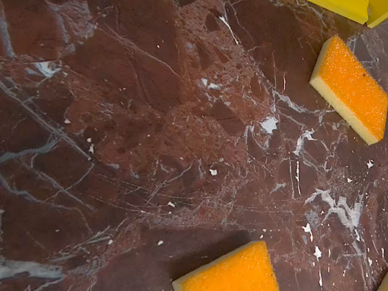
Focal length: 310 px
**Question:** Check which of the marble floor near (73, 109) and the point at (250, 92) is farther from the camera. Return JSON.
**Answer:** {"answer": "point at (250, 92)"}

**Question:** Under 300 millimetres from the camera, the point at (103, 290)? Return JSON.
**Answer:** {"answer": true}

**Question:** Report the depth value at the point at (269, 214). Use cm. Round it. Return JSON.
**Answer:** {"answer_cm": 26}

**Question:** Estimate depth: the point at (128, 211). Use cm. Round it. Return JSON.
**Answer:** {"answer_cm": 22}

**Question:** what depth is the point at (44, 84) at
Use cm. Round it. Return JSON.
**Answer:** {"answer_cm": 22}

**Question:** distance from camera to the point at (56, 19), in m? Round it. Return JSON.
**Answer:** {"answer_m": 0.24}

